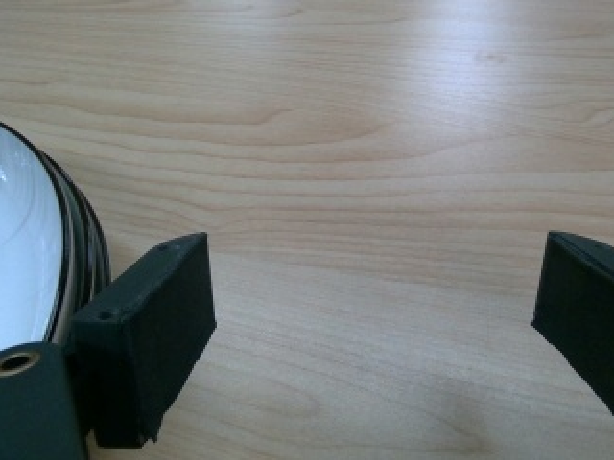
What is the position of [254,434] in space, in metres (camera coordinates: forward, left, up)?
(0.125, 0.015, -0.061)

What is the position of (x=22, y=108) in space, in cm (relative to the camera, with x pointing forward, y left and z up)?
(22.6, 14.6, 6.3)

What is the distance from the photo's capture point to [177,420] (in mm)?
130

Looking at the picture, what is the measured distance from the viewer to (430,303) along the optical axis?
0.471ft

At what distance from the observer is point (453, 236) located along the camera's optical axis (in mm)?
158

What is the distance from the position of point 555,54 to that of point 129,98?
0.759ft

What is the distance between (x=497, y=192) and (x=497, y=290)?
4.6cm

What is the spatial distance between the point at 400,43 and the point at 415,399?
196 mm

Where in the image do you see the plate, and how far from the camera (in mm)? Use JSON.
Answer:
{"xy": [0, 238], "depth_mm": 142}

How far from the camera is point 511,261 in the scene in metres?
0.149

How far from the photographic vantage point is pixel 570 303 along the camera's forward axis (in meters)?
0.080

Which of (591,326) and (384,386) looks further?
(384,386)

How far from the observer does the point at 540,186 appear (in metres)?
0.168

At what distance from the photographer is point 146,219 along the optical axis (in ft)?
0.579

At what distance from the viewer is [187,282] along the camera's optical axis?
86mm

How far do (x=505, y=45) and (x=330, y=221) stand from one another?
157 mm

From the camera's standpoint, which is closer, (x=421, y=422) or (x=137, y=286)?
(x=137, y=286)

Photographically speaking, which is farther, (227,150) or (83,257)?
(227,150)
